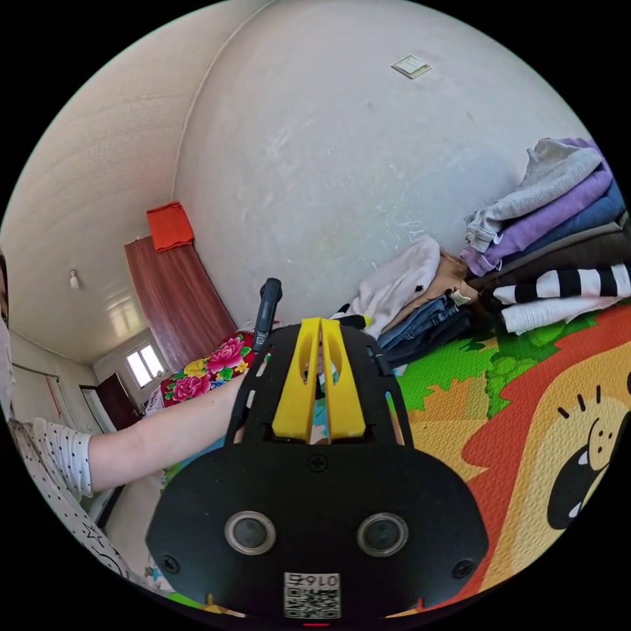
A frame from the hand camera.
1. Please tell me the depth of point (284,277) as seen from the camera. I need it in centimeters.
87.5cm from the camera.
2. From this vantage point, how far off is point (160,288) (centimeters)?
I'd estimate 111.0cm.
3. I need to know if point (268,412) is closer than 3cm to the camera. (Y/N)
N.
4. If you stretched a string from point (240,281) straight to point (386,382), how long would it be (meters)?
About 1.230m.
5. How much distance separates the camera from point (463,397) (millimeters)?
I'd say 147mm.
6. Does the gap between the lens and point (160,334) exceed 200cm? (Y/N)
N.
